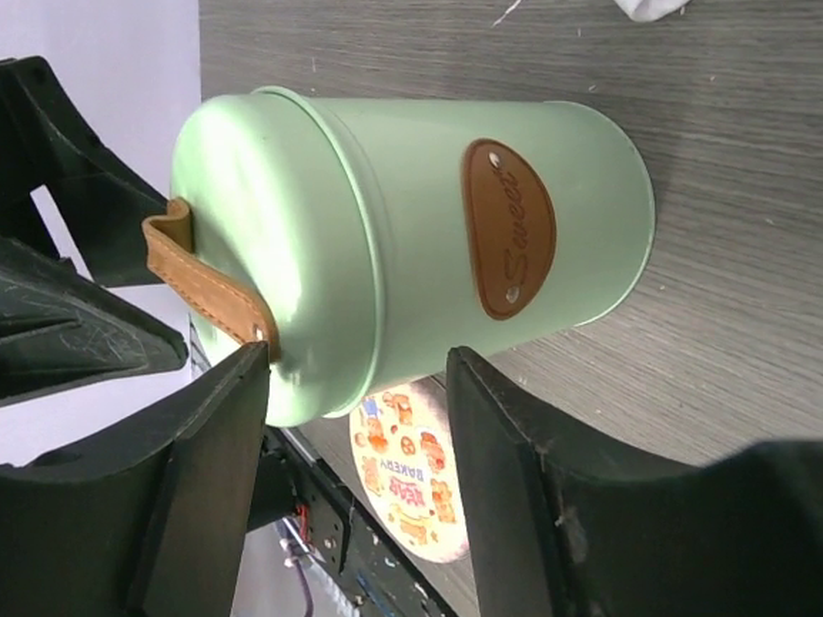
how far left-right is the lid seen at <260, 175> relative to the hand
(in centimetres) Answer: 2.5 centimetres left
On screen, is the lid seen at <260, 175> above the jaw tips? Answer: yes
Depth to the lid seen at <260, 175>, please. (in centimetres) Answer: 14.4 centimetres
